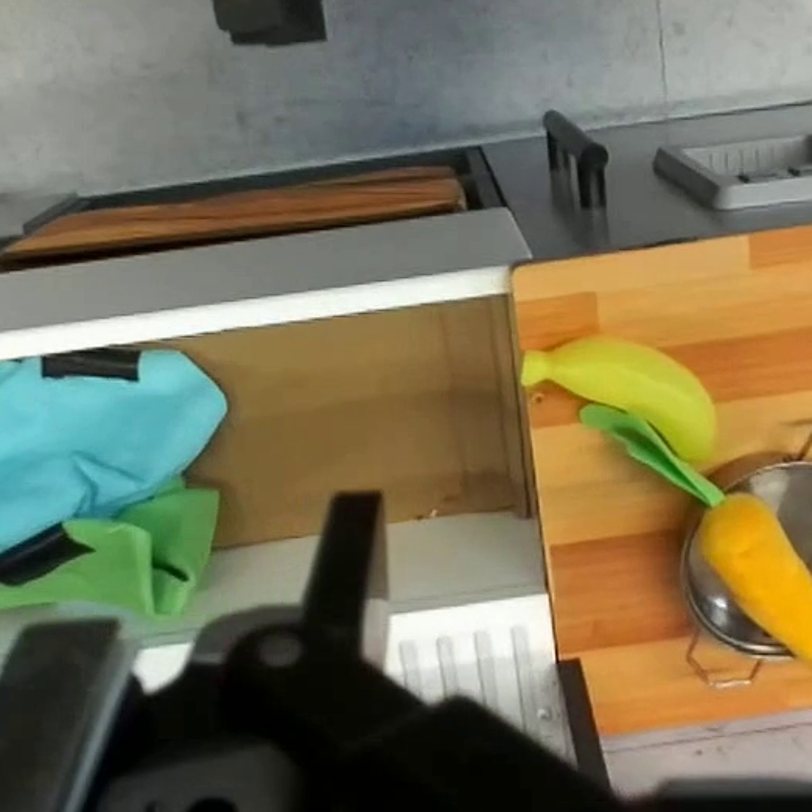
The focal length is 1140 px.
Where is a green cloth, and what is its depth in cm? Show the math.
Position in the image: (137, 576)
Opposite edges: (12, 607), (214, 534)
Apparent span = √((214 − 12)² + (607 − 534)²) = 215 px
True span ≈ 10.6 cm
Depth = focal length × true span / apparent span = 1140 × 10.6 / 215 = 56.2 cm
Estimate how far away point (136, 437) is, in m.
0.58
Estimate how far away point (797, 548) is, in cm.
55.2
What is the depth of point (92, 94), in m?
1.04
